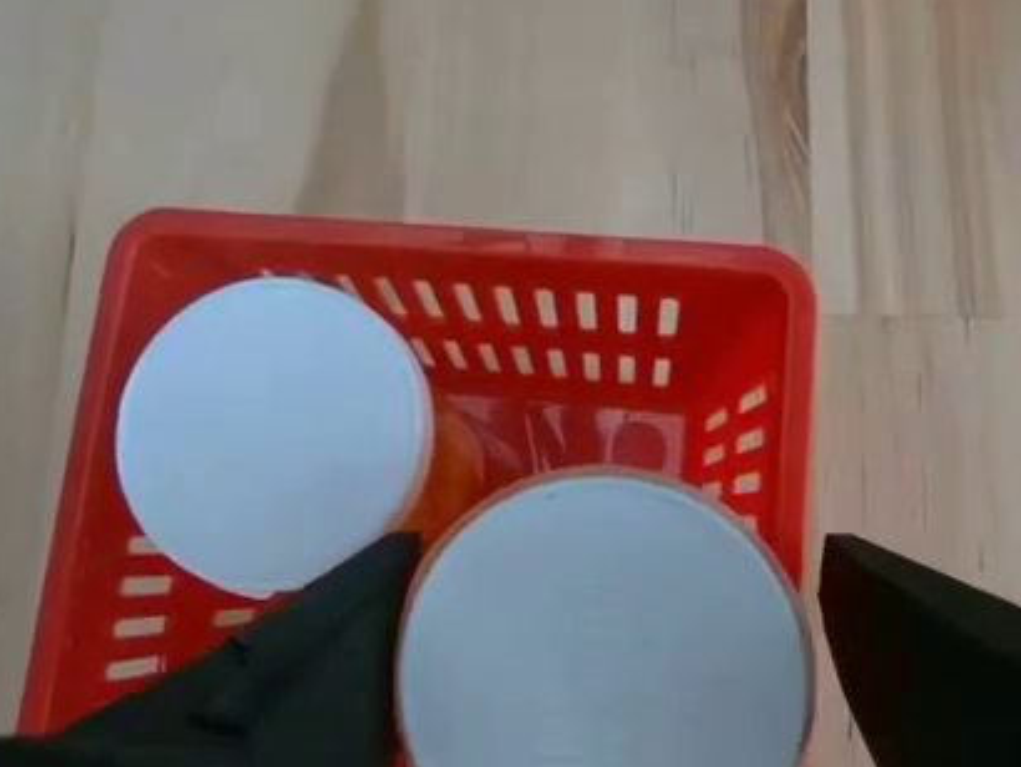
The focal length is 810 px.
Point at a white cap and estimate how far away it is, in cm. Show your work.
Location: (275, 419)
Edges: (138, 518), (403, 341)
Span in the image = √((403 − 138)² + (518 − 341)²) = 319 px
Physical span ≈ 4.4 cm
Depth = focal length × physical span ÷ span in the image = 810 × 4.4 ÷ 319 = 11.2 cm
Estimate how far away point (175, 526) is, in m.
0.111
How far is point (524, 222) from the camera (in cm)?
18.6
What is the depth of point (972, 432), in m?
0.171
